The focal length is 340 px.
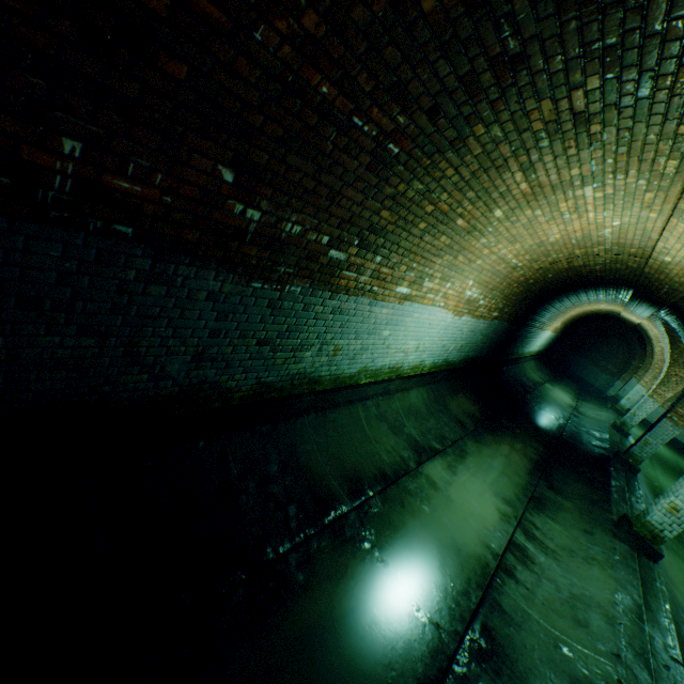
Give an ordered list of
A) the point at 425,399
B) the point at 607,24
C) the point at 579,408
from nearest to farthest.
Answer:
the point at 607,24 → the point at 425,399 → the point at 579,408

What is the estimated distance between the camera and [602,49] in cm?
203

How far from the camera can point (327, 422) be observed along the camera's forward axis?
5.00m

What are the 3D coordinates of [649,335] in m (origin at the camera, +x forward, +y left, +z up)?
(16.94, -15.22, 0.34)

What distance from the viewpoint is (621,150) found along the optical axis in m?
3.04

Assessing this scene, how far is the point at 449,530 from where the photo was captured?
4926mm

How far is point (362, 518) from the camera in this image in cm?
433

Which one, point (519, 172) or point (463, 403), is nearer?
point (519, 172)

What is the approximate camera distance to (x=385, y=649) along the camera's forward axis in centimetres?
316

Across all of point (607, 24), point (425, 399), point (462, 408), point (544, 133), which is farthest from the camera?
point (462, 408)

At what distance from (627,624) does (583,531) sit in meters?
2.01

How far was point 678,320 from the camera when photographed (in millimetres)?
9555

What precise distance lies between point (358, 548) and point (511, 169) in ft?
14.4

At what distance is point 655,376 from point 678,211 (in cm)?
1836

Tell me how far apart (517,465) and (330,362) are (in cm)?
587

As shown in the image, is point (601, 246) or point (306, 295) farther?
point (601, 246)

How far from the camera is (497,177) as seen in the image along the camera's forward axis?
350cm

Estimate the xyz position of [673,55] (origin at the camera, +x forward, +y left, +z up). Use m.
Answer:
(1.98, -1.92, 1.66)

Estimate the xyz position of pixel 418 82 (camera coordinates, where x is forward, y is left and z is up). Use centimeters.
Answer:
(219, -49, 166)

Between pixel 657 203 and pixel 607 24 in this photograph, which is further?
pixel 657 203

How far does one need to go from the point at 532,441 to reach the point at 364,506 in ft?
24.0

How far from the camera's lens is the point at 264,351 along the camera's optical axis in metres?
3.63

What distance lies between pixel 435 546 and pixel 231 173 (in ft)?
16.0
